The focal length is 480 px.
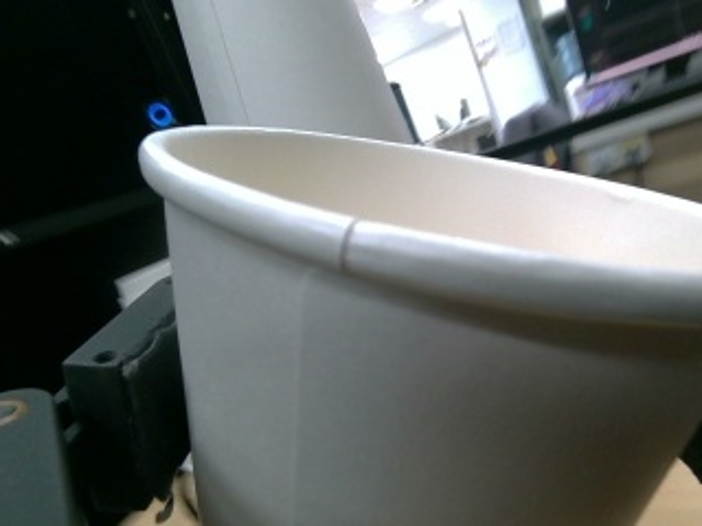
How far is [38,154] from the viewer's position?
1128 millimetres

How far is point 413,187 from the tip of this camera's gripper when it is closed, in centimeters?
2.5

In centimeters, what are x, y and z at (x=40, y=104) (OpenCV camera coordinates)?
(-72.8, -37.5, 115.7)

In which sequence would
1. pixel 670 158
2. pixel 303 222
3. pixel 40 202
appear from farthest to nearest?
pixel 670 158 > pixel 40 202 > pixel 303 222

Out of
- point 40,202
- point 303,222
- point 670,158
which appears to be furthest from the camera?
point 670,158

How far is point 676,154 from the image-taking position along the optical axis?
4.300 ft

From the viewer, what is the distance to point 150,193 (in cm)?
133.8

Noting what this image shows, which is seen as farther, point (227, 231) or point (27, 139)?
point (27, 139)

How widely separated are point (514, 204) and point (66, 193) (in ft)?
4.196

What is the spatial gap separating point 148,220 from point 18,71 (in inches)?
17.04

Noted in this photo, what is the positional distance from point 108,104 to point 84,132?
11.9 cm

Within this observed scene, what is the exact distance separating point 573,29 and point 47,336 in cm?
178.8

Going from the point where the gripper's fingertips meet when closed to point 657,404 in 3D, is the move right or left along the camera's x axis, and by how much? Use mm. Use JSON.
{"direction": "right", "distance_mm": 18}

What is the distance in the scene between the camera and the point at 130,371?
6.3 cm

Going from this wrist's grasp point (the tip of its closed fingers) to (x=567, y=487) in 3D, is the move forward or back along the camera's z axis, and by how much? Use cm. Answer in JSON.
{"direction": "back", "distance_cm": 6.0}

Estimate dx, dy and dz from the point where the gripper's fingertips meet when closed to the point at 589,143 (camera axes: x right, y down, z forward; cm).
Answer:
(71.0, -37.1, 129.4)

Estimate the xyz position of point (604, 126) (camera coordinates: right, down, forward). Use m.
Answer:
(0.586, -0.317, 1.064)

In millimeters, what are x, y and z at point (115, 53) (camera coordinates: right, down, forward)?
(-641, -573, 1333)

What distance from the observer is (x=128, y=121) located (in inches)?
52.45

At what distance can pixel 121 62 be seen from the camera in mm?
1344

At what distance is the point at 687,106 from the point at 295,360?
1595 mm

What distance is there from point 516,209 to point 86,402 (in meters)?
0.090

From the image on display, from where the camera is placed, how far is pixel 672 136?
130.3cm

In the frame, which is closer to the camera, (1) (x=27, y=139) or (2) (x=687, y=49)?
(1) (x=27, y=139)

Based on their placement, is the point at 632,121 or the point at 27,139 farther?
the point at 632,121

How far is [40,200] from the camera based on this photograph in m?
1.112

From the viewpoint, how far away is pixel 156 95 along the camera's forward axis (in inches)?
54.50
